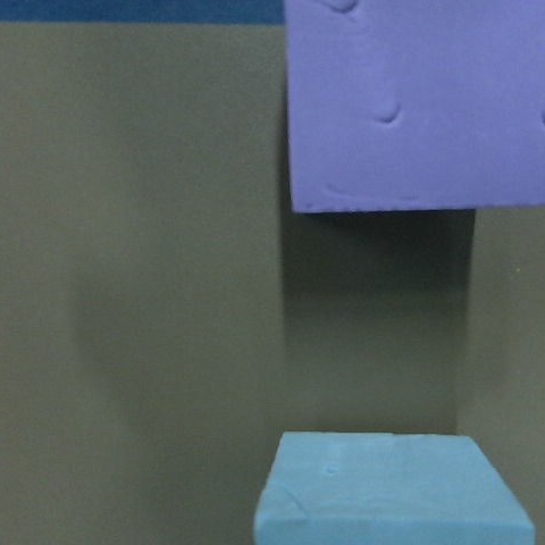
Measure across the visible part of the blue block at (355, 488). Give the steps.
True size ≈ 5.7 cm
Opposite edges: (265, 488), (508, 488)
Size in pixels = 508 - 265 = 243 px
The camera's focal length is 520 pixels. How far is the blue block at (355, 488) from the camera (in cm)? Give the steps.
Depth = focal length × true size / size in pixels = 520 × 5.7 / 243 = 12.2 cm
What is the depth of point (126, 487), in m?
0.18
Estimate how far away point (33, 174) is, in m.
0.17
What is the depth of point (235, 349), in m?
0.18
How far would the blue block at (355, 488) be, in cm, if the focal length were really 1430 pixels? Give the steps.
Depth = focal length × true size / size in pixels = 1430 × 5.7 / 243 = 33.5 cm
